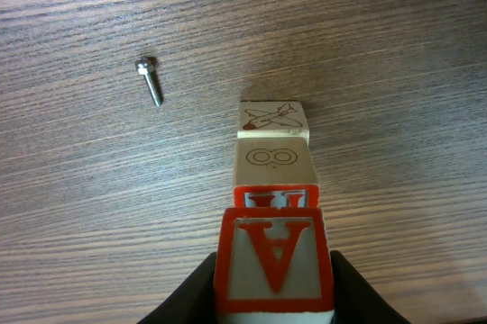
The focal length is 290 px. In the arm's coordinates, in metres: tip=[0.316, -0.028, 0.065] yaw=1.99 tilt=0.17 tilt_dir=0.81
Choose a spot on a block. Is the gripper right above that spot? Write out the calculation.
Block: pixel (273, 271)
Going straight down, the gripper lands at: (269, 141)
Error right in the image: about -0.002 m
Error up in the image: about 0.015 m, after correcting for the viewing angle (in raw pixels, the point is below the landing spot)
Image right, in the arm's axes = (cos(yaw), sin(yaw)) = (cos(1.99), sin(1.99)) = (-0.407, 0.913)
Image up, in the arm's axes = (-sin(yaw), cos(yaw)) = (-0.913, -0.407)
Move = error right * image right + error up * image up = -0.002 * (-0.407, 0.913) + 0.015 * (-0.913, -0.407) = (-0.013, -0.008) m
Goal = tip + move = (0.316, -0.028) + (-0.013, -0.008) = (0.303, -0.036) m
Distance to move = sqrt((-0.013)^2 + (-0.008)^2) = 0.015 m
Lined up (within 0.02 m)? 0.015 < 0.02, so yes
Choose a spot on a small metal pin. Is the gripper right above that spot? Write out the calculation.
Small metal pin: pixel (145, 67)
Going straight down, the gripper lands at: (269, 141)
Error right in the image: about -0.054 m
Error up in the image: about 0.044 m
Image right, in the arm's axes = (cos(yaw), sin(yaw)) = (cos(1.99), sin(1.99)) = (-0.407, 0.913)
Image up, in the arm's axes = (-sin(yaw), cos(yaw)) = (-0.913, -0.407)
Move = error right * image right + error up * image up = -0.054 * (-0.407, 0.913) + 0.044 * (-0.913, -0.407) = (-0.018, -0.067) m
Goal = tip + move = (0.316, -0.028) + (-0.018, -0.067) = (0.298, -0.095) m
Distance to move = sqrt((-0.018)^2 + (-0.067)^2) = 0.069 m
Lined up (within 0.02 m)? 0.069 >= 0.02, so no
